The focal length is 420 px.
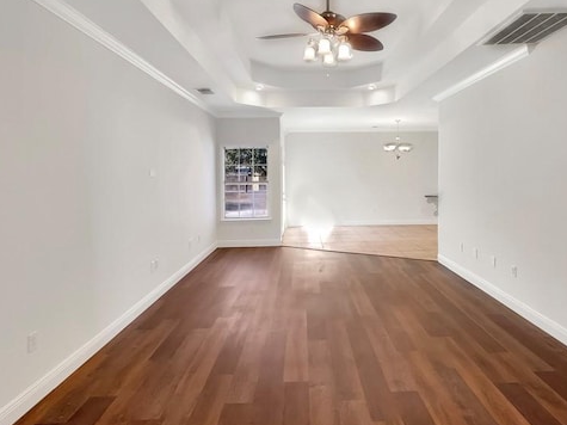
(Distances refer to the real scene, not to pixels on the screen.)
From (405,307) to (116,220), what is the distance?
9.49ft

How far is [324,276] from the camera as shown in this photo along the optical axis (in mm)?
5752

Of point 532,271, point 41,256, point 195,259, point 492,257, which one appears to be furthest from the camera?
point 195,259

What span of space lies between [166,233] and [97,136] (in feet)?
6.52

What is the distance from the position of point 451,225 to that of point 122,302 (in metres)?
4.46

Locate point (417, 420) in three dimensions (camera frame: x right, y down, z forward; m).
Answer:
(0.73, 1.14, 2.22)

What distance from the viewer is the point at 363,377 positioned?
276 cm

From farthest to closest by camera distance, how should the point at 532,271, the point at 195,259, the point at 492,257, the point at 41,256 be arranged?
the point at 195,259
the point at 492,257
the point at 532,271
the point at 41,256

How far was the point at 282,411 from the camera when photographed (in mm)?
2392

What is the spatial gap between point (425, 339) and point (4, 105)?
3259 mm

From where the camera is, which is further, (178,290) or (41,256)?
(178,290)

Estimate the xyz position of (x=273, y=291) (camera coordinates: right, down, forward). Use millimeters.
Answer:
(-107, 949, 5028)

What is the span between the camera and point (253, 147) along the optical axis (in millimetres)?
8379

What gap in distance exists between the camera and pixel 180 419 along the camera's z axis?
2.35 m

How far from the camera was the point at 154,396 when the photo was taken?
103 inches

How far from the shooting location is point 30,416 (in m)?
2.45

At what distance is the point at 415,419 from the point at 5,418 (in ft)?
7.22

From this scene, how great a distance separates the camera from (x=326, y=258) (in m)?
7.08

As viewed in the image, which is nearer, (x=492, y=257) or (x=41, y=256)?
(x=41, y=256)

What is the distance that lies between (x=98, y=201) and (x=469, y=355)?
3.11 metres

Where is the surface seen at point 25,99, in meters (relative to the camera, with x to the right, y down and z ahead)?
(-1.48, -0.64, 2.59)

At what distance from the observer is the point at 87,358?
3218mm

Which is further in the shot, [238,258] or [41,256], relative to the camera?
[238,258]
